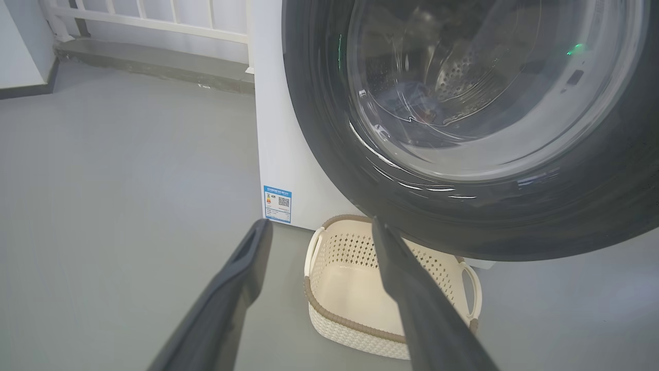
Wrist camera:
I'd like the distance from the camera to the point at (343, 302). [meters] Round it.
0.52 m, roughly.
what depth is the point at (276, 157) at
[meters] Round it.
Roughly 0.51 m from the viewpoint.
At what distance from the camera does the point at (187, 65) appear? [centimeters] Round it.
I'd estimate 104 cm.
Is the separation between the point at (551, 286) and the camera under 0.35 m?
No
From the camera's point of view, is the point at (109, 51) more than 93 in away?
No
